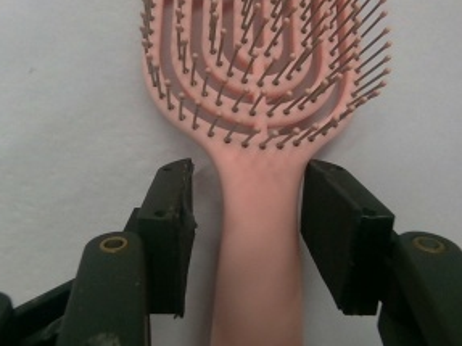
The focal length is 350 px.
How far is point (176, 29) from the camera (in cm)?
9.6
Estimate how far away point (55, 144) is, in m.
0.115
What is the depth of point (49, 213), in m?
0.112
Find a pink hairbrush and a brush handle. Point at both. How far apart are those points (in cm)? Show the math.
Pink hairbrush: at (266, 58), depth ≈ 9.7 cm
Brush handle: at (256, 341), depth ≈ 8.6 cm
Offset across the image ≈ 7.4 cm
Depth offset = 9.7 − 8.6 = 1.1 cm
Distance = √(offset across the image² + depth offset²) = √(7.4² + 1.1²) = 7.5 cm
